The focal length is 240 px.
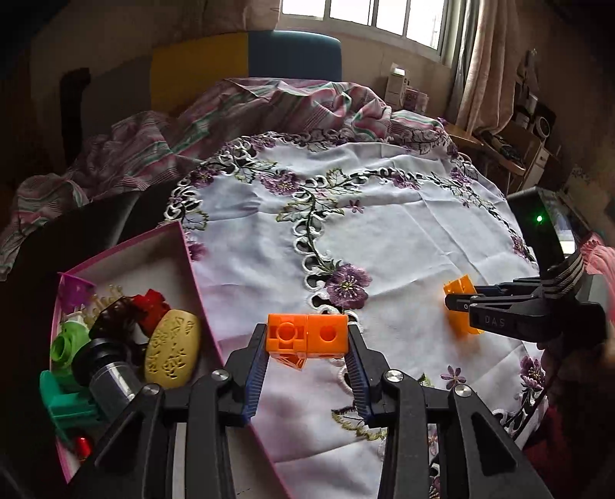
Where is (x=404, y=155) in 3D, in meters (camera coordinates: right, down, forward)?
(0.220, -0.251, 0.446)

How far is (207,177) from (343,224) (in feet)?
0.787

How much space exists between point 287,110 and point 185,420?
23.33 inches

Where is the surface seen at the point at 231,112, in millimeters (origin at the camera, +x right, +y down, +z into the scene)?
(-195, -412, 502)

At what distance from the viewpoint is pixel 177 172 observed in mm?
484

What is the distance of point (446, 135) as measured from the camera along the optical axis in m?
0.477

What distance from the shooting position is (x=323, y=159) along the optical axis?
42.6cm

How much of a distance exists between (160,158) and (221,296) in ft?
1.538

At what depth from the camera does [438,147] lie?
478 mm

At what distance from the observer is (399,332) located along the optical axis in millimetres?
210

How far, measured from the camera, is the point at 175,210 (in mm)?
298

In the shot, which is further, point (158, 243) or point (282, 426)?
point (158, 243)

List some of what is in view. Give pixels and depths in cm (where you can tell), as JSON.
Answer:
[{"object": "striped cloth", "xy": [268, 103], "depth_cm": 47.7}, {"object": "black cylinder", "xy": [103, 364]}]

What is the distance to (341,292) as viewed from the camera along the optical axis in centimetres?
23.6

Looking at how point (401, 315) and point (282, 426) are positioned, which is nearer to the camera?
point (282, 426)

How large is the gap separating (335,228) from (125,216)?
1.135 feet

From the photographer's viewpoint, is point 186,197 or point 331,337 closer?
point 331,337

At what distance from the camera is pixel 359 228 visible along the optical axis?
11.98 inches
